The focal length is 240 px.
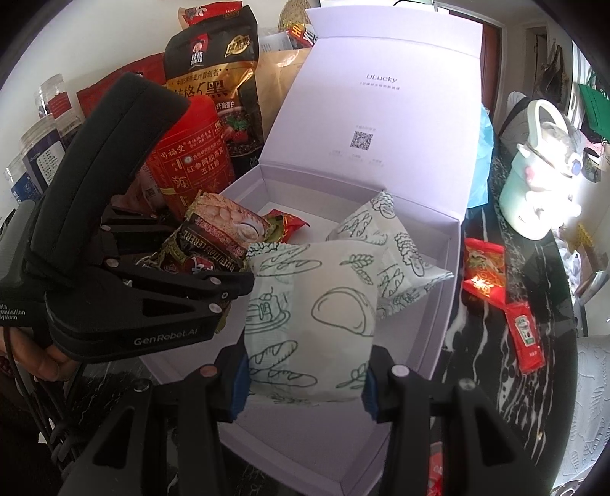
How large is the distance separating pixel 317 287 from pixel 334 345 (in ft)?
0.08

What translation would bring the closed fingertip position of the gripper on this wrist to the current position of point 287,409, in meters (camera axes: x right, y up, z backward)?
(-0.012, -0.069, -0.017)

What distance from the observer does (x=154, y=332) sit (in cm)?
7.6

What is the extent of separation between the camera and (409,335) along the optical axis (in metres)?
0.17

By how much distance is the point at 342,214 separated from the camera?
242mm

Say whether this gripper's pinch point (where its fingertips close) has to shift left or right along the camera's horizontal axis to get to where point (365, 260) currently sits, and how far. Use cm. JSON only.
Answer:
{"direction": "right", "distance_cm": 2.5}

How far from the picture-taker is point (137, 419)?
44 mm

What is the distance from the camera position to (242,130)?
273 millimetres

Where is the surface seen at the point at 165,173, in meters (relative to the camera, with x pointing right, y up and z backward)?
(-0.150, 0.099, -0.212)

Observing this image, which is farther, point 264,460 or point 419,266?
point 419,266

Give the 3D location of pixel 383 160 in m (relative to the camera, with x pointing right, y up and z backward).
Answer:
(0.075, 0.096, -0.193)

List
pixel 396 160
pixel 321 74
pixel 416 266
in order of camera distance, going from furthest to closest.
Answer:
pixel 321 74 > pixel 396 160 > pixel 416 266

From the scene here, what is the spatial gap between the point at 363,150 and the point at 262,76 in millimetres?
183

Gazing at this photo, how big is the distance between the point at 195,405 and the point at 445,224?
0.707ft

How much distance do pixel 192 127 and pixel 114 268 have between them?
179mm

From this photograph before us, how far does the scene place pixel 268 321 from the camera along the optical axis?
0.09m

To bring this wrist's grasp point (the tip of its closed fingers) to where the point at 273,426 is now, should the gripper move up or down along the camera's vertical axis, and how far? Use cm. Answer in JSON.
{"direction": "down", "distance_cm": 8.1}

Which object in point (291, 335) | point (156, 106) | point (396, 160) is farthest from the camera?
point (396, 160)

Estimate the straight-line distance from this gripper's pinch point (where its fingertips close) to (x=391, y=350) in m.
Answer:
0.08

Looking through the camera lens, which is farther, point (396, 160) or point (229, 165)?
point (229, 165)

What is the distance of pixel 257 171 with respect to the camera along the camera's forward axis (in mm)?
253

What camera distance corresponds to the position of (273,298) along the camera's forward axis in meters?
0.10

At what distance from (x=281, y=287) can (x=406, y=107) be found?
21.6 cm

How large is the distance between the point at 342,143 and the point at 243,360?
0.694ft

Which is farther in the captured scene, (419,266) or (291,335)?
(419,266)

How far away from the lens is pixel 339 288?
8.9 centimetres

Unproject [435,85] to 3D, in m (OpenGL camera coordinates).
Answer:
(0.140, 0.187, -0.161)
